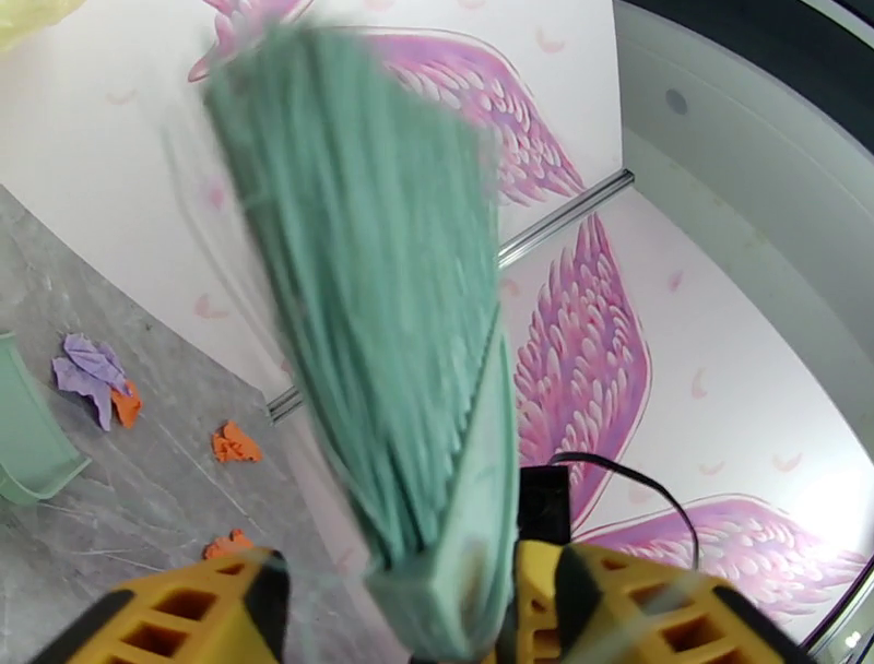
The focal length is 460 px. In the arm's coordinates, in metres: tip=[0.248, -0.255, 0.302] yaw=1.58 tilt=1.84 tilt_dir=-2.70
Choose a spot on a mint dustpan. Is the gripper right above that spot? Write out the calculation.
Mint dustpan: pixel (52, 462)
Going straight down, the gripper lands: below the image
Gap right in the image ≈ -0.135 m
Gap up in the image ≈ 0.191 m
Image right, in the arm's axes = (cos(yaw), sin(yaw)) = (cos(1.58), sin(1.58)) = (-0.009, 1.000)
Image up, in the arm's axes = (-sin(yaw), cos(yaw)) = (-1.000, -0.009)
Move = gap right × image right + gap up × image up = -0.135 × (-0.009, 1.000) + 0.191 × (-1.000, -0.009) = (-0.190, -0.137) m
New position = tip + move = (0.248, -0.255) + (-0.190, -0.137) = (0.058, -0.392) m
Length of the move = √((-0.190)² + (-0.137)²) = 0.234 m
Lined up (within 0.02 m)? 0.234 ≥ 0.02, so no
